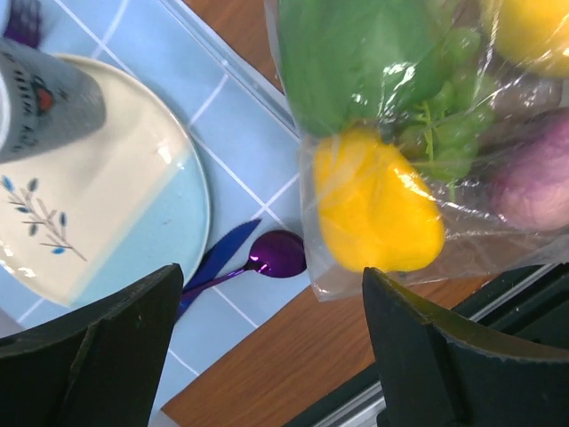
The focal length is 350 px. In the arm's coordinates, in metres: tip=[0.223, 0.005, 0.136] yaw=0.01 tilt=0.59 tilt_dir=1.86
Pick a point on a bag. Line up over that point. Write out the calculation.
Bag: pixel (429, 104)
Where the gripper would land: (304, 210)
Error right in the image: about 0.067 m
Error up in the image: about 0.071 m
Image right, in the arm's axes = (cos(yaw), sin(yaw)) = (cos(0.01), sin(0.01)) = (1.000, 0.010)
Image up, in the arm's axes = (-sin(yaw), cos(yaw)) = (-0.010, 1.000)
Move = error right * image right + error up * image up = 0.067 * (1.000, 0.010) + 0.071 * (-0.010, 1.000) = (0.066, 0.072) m
Goal = tip + move = (0.223, 0.005) + (0.066, 0.072) = (0.289, 0.077) m
Distance to move = sqrt(0.066^2 + 0.072^2) = 0.098 m
Lined up already (within 0.02 m)? 0.098 >= 0.02, so no
